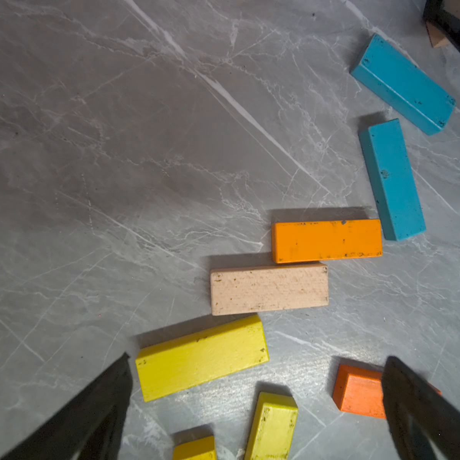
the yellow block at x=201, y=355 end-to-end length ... 9 centimetres
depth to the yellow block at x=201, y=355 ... 18 centimetres
